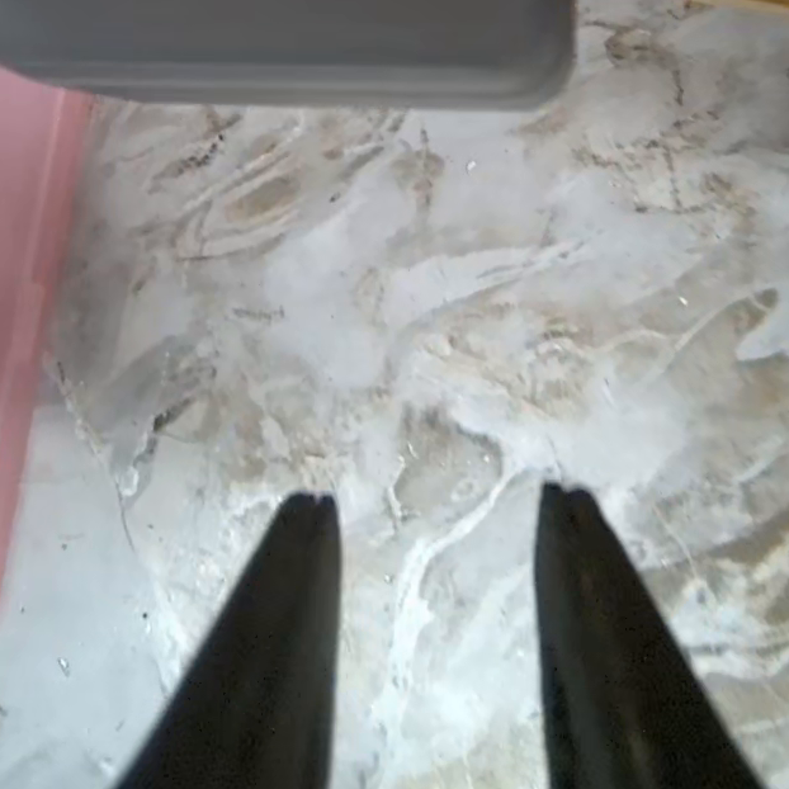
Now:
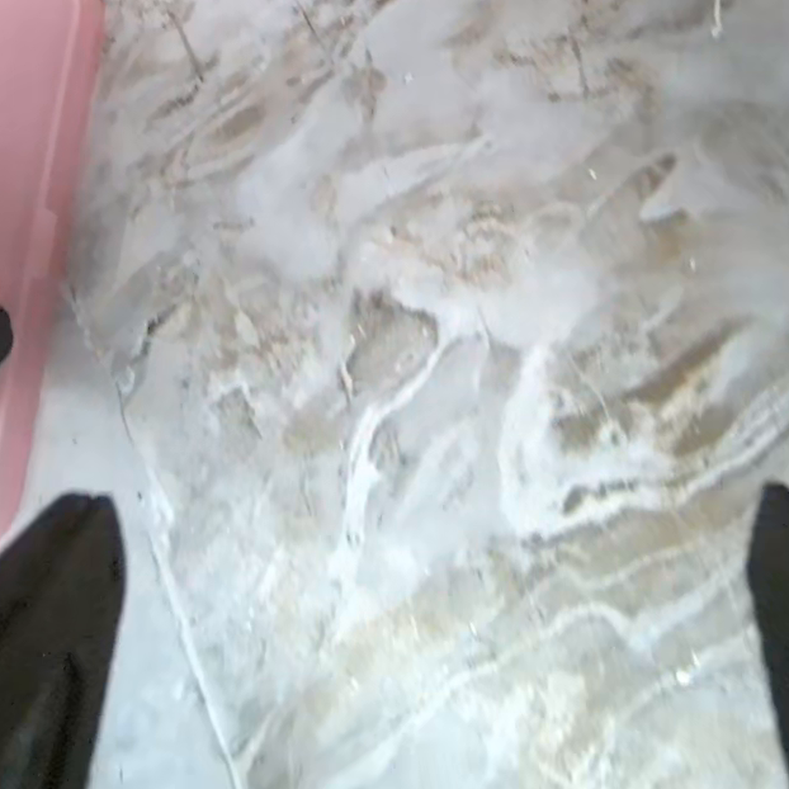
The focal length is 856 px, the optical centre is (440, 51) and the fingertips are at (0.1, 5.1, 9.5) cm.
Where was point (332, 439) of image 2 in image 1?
[377, 571]
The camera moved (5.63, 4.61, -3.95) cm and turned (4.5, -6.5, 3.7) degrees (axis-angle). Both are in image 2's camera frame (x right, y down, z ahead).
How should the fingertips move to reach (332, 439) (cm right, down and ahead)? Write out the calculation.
Same point in image 1: (377, 571)
Lens distortion: small
With the camera's turn undone = (377, 571) rotated by (-4.5, 6.5, -3.7) degrees = (511, 668)
Disparity in y = 668 − 439 = 229 px
Pixels from centre = 668 − 51 = 617 px
Depth = (focal length × move down − pixels from centre × move ahead) / disparity = (856 × 4.61 − 617 × (-3.95)) / 229 = (3946.16 − (-2437.15)) / 229 = 6383.31 / 229 = 27.9 cm
Right of the camera ≈ -3.5 cm
Down from the camera ≈ 11.8 cm
Offset = (right, down, depth) − fingertips = (-3.5, 11.8, 27.9) − (0.1, 5.1, 9.5) = (-3.6, 6.7, 18.4) cm
Between the fingers? no
